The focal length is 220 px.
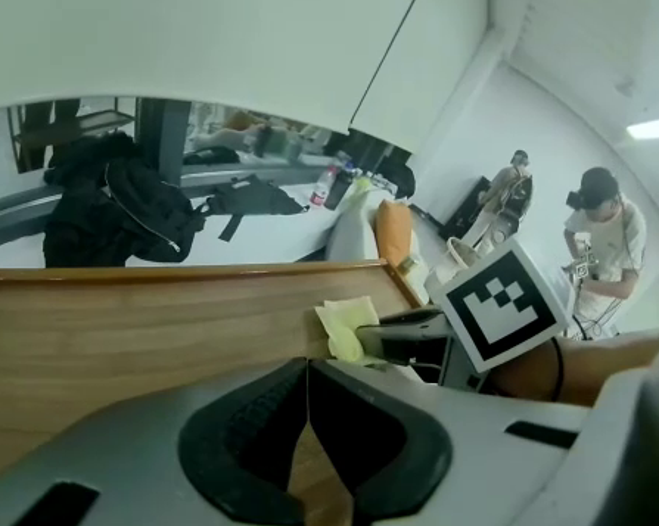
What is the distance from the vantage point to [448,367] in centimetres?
14.7

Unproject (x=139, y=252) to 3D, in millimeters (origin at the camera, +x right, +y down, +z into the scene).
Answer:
(-462, -21, 430)

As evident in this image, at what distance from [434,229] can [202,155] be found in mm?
3199

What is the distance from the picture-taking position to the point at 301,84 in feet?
2.035

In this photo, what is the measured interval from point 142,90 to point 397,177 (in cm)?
203.9

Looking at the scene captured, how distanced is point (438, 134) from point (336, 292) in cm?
269.4

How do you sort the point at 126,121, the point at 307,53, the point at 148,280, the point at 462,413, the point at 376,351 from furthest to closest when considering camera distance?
the point at 126,121, the point at 307,53, the point at 376,351, the point at 148,280, the point at 462,413

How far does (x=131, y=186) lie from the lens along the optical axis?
409mm

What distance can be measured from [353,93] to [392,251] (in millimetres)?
736

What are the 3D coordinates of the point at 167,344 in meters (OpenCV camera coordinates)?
(-0.134, 0.070, 0.153)

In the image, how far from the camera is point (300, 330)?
228 mm

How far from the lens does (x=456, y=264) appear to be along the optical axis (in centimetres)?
151.7

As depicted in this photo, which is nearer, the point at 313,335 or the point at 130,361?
the point at 130,361

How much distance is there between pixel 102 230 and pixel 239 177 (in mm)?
590

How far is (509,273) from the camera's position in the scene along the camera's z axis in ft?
0.389

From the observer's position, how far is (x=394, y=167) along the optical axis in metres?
2.018

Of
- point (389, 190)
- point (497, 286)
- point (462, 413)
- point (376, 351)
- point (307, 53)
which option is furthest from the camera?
point (389, 190)

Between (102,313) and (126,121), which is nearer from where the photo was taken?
(102,313)

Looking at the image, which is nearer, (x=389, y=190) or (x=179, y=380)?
(x=179, y=380)

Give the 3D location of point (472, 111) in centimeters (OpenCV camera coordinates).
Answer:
(184.0, -185.2, 223.3)

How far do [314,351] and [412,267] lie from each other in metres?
0.221

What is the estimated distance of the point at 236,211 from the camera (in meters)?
0.746

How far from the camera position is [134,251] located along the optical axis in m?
0.419
